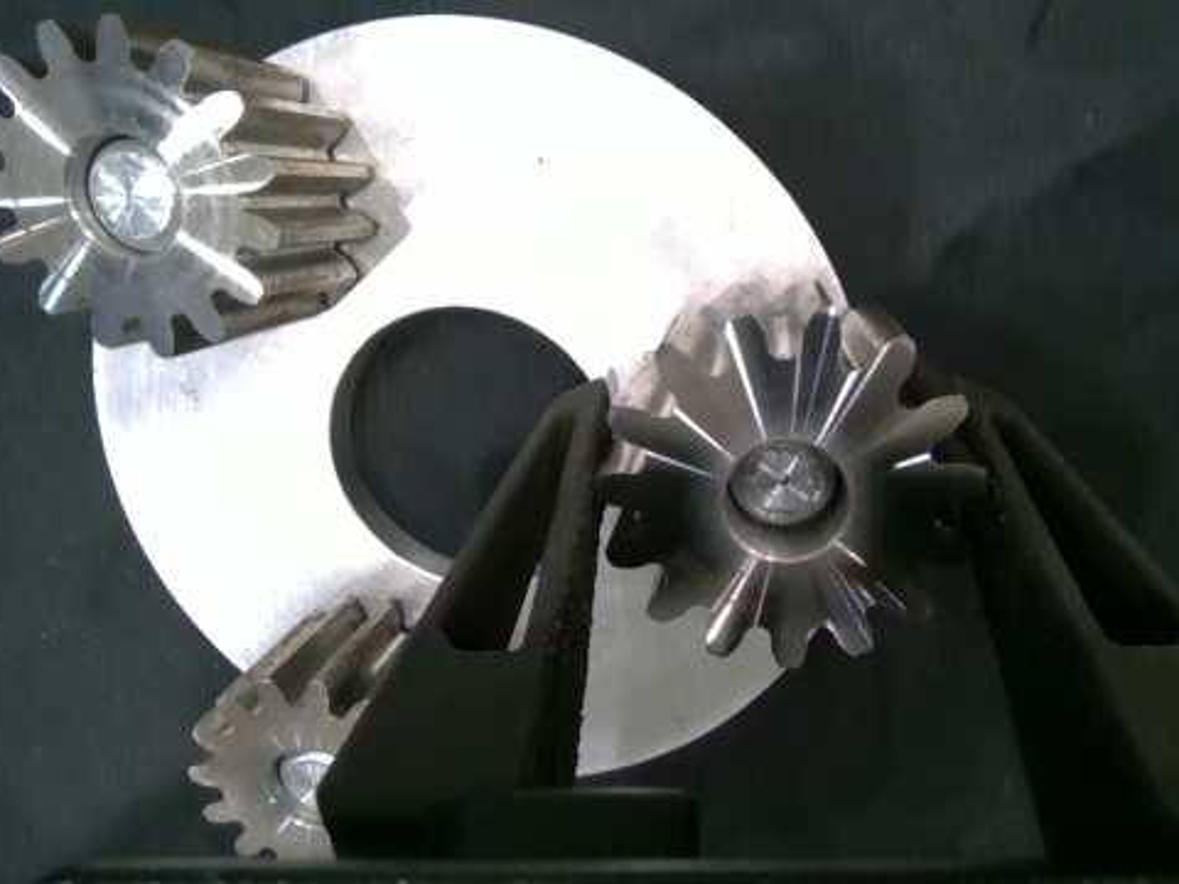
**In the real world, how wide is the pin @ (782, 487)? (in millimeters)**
13 mm

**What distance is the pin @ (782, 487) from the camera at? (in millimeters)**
99 mm

